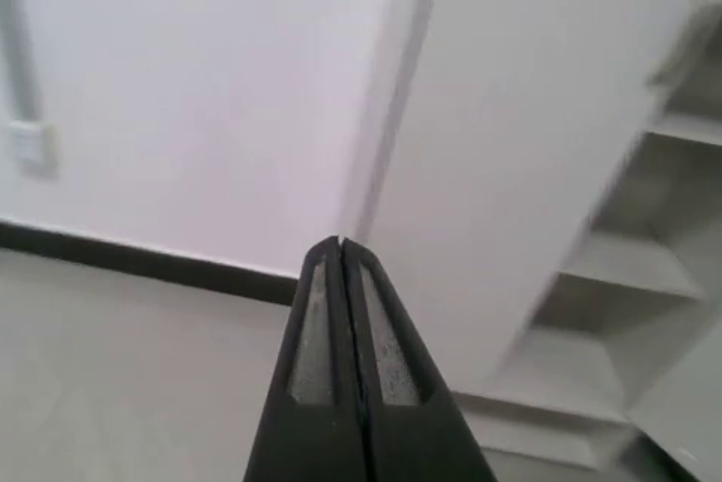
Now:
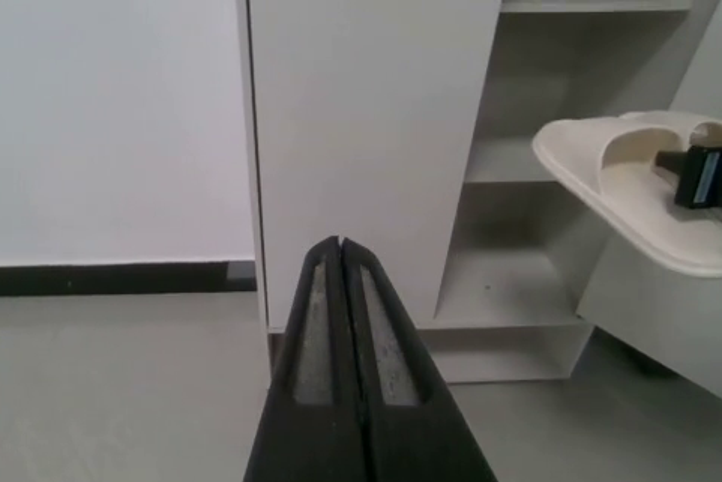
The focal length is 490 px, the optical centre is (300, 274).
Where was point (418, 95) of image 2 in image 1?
[543, 201]
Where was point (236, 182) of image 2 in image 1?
[324, 209]
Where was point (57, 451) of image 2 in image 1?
[111, 430]
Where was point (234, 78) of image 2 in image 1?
[350, 116]
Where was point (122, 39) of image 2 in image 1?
[253, 59]
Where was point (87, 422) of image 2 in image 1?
[142, 408]
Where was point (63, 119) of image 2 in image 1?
[177, 118]
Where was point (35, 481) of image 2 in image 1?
[88, 454]
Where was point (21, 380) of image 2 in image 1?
[86, 352]
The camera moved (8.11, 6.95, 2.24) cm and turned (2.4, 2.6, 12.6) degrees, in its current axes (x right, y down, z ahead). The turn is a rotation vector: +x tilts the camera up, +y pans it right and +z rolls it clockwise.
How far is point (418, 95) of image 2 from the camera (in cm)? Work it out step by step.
In image 1: (543, 201)
Lens distortion: small
Corrected for the turn = (543, 201) rotated by (-2.4, -2.6, -12.6) degrees = (496, 176)
Shift in y = 176 - 95 = 81 px
Pixels from centre = 176 - 274 = -98 px
Depth = (focal length × move down - pixels from centre × move ahead) / shift = (490 × 6.95 - (-98) × 2.24) / 81 = (3405.5 - (-219.52)) / 81 = 3625.02 / 81 = 44.8 cm
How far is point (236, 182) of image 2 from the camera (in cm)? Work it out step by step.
In image 1: (324, 209)
Lens distortion: small
Corrected for the turn = (324, 209) rotated by (-2.4, -2.6, -12.6) degrees = (289, 228)
Shift in x = 289 - 236 = 53 px
Pixels from centre = 289 - 300 = -11 px
Depth = (focal length × move right - pixels from centre × move ahead) / shift = (490 × 8.11 - (-11) × 2.24) / 53 = (3973.9 - (-24.64)) / 53 = 3998.54 / 53 = 75.4 cm
